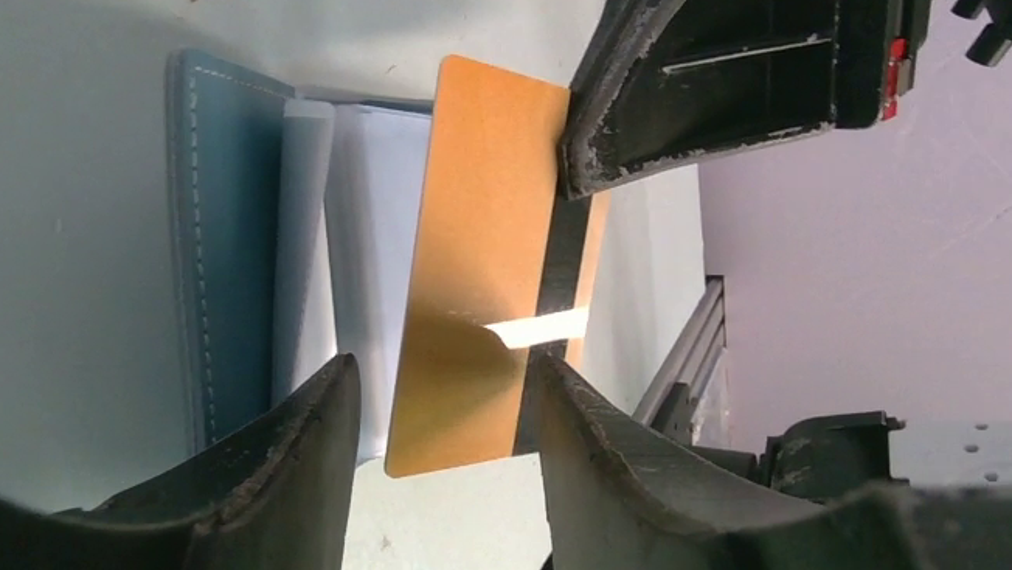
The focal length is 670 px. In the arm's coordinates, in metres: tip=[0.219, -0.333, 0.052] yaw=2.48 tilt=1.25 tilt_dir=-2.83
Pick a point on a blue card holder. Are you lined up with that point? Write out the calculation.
Blue card holder: pixel (224, 100)
Where the gripper would land if lowered straight down: (446, 369)
Offset right in the image ≈ -0.023 m
Offset up in the image ≈ 0.063 m
Image right, in the arm's axes = (cos(yaw), sin(yaw)) = (cos(2.48), sin(2.48)) = (-0.789, 0.614)
Image up, in the arm's axes = (-sin(yaw), cos(yaw)) = (-0.614, -0.789)
Move = offset right × image right + offset up × image up = -0.023 × (-0.789, 0.614) + 0.063 × (-0.614, -0.789) = (-0.021, -0.064) m
Target = tip + move = (0.219, -0.333) + (-0.021, -0.064) = (0.198, -0.397) m
Length of the move = √((-0.021)² + (-0.064)²) = 0.067 m
Lined up (within 0.02 m)? 0.067 ≥ 0.02, so no
